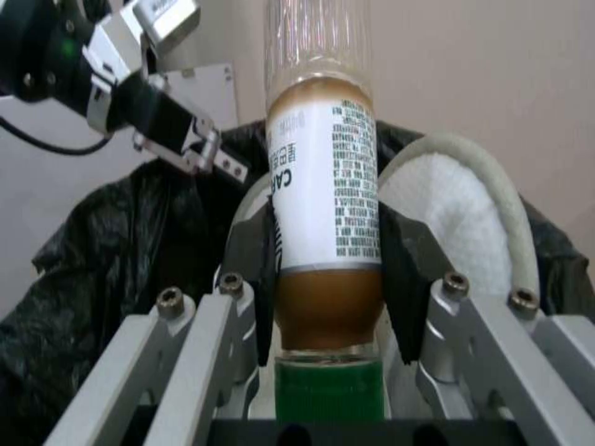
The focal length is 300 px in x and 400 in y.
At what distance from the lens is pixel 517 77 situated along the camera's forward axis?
524 millimetres

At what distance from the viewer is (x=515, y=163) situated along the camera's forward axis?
0.567m

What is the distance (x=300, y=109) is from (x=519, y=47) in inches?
22.53

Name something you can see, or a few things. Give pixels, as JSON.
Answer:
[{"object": "slipper", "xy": [458, 211]}, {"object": "bottle", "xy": [322, 186]}]

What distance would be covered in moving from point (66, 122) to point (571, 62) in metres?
0.989

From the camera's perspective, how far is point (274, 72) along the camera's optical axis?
13.0 centimetres

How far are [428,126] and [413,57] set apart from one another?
0.111 m

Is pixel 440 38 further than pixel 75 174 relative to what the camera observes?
No

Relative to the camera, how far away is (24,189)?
2.169 feet

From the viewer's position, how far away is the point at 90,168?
0.747 metres

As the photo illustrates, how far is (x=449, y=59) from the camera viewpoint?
58.4cm

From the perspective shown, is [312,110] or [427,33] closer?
[312,110]

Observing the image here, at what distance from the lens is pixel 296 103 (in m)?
0.121

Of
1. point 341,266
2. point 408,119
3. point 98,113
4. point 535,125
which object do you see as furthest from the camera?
point 408,119

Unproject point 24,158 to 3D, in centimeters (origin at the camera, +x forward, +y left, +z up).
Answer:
(65.1, 59.4, 10.4)

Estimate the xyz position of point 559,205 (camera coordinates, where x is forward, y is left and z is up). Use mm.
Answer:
(543, -470, 22)

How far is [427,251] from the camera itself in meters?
0.095

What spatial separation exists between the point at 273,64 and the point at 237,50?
3.026 ft
